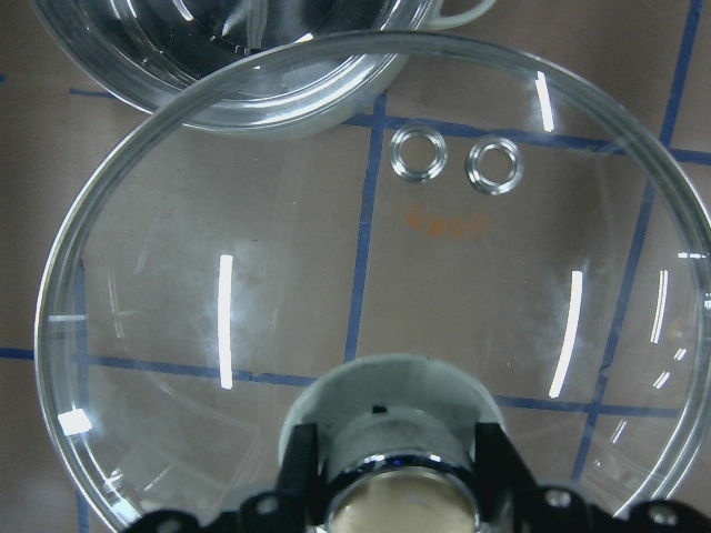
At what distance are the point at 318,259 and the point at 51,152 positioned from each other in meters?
0.237

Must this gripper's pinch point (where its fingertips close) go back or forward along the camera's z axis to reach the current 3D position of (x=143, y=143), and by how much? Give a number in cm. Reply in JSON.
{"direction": "forward", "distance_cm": 2.4}

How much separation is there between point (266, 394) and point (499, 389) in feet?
0.694

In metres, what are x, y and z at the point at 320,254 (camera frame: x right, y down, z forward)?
(-0.032, -0.010, 0.445)

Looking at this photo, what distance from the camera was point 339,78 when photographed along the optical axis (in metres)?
0.294

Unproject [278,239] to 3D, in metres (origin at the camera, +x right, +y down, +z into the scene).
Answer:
(-0.066, -0.023, 0.430)

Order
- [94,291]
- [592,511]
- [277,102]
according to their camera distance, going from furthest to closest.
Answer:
[94,291], [277,102], [592,511]

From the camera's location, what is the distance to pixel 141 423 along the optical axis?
0.421m

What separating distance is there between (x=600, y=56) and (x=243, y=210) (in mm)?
310

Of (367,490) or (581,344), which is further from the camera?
(581,344)

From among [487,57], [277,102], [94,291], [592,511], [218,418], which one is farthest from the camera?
[218,418]

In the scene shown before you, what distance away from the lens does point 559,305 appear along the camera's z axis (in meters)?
0.456

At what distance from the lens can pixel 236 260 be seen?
16.62 inches

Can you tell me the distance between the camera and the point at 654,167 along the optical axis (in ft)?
0.638

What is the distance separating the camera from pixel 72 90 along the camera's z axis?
1.361ft

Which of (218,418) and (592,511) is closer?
(592,511)

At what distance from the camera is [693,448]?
213 millimetres

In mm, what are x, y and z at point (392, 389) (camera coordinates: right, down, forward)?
(10, 36, 153)

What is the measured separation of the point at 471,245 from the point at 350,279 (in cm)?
10.9

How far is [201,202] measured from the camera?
0.405 metres

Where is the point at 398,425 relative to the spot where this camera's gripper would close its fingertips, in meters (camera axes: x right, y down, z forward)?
(-0.001, -0.015, -0.021)

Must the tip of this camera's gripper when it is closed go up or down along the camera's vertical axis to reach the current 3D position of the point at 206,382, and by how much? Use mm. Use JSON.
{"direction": "down", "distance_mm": 40}

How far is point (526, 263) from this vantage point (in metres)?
0.449

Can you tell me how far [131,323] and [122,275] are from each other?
41mm

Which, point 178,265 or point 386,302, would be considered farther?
point 386,302

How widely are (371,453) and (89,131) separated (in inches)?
15.80

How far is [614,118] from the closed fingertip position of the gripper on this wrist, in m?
0.143
